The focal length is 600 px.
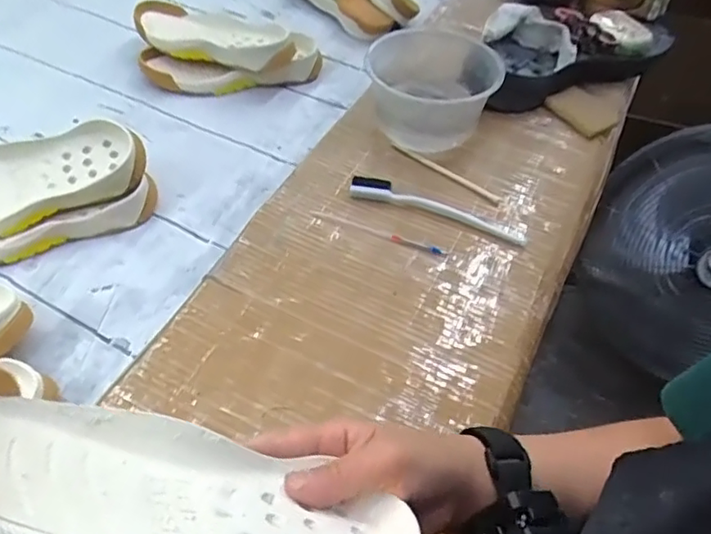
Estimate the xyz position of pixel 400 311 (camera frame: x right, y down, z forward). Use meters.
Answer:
(0.037, 0.037, 0.492)

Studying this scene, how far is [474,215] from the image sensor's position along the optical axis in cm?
56.4

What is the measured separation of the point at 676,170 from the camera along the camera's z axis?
3.566 feet

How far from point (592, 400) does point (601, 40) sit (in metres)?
0.847

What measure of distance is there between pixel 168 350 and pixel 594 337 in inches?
43.05

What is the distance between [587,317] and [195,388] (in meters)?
1.098

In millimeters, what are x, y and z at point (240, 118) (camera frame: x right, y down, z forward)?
(-134, -174, 703)

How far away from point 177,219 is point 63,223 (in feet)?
0.333

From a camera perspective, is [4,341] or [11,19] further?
[11,19]

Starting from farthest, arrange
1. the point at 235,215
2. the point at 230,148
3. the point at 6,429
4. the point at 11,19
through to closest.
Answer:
the point at 11,19 → the point at 230,148 → the point at 235,215 → the point at 6,429

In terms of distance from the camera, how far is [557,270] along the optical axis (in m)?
0.536

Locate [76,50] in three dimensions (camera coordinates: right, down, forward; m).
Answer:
(-0.355, -0.275, 0.763)

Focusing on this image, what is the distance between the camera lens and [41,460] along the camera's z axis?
0.713ft

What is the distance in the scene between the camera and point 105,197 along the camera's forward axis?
0.568 meters

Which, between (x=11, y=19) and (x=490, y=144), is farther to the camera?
(x=11, y=19)

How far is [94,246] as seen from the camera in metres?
0.562

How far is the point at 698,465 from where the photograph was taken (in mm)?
242

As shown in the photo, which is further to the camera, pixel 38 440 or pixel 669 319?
pixel 669 319

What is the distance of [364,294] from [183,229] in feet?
0.659

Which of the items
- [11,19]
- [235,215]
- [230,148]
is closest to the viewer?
[235,215]

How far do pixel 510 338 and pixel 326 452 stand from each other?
237mm

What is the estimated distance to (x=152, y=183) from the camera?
59.6 centimetres

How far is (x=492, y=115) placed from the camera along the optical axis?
2.179 feet
